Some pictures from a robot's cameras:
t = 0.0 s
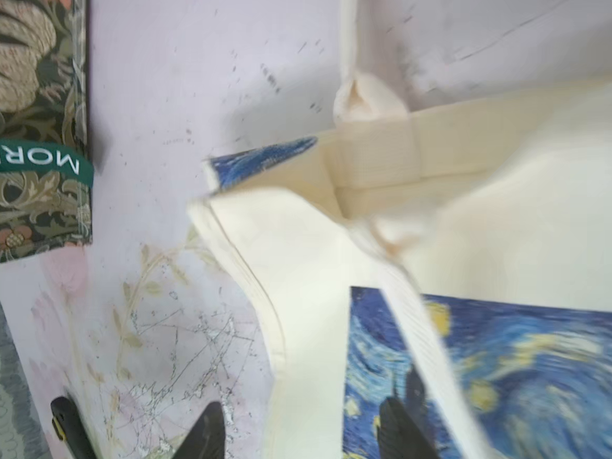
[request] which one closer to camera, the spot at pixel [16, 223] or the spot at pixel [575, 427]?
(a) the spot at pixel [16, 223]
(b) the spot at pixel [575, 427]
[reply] (b) the spot at pixel [575, 427]
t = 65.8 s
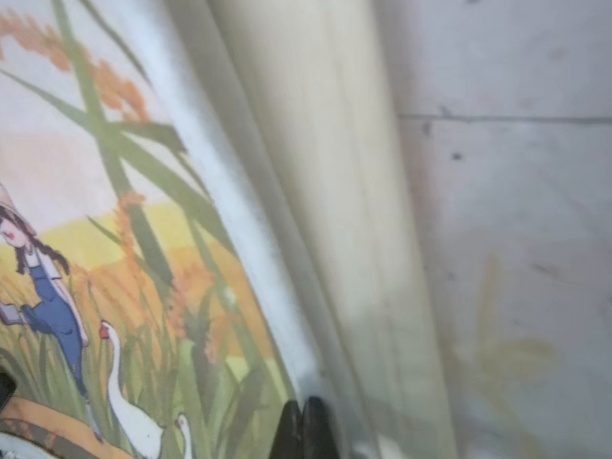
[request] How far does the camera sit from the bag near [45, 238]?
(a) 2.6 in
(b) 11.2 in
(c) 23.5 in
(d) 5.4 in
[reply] (d) 5.4 in
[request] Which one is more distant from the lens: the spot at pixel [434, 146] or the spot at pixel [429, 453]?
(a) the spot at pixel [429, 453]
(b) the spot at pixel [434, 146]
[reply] (a) the spot at pixel [429, 453]
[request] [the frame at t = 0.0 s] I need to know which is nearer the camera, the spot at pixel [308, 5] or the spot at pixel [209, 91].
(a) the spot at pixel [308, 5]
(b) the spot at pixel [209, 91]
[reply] (a) the spot at pixel [308, 5]
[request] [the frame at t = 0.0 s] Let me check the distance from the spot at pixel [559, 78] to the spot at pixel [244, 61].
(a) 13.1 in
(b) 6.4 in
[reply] (b) 6.4 in
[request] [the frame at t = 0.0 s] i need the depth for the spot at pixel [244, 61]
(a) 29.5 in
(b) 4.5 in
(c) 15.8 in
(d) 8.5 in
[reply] (d) 8.5 in
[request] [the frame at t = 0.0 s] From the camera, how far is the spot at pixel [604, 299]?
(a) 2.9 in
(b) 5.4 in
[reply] (b) 5.4 in
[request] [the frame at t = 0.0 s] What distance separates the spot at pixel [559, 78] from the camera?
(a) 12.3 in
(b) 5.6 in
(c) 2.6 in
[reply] (b) 5.6 in
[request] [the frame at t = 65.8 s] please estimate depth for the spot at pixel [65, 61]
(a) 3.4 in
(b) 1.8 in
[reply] (a) 3.4 in
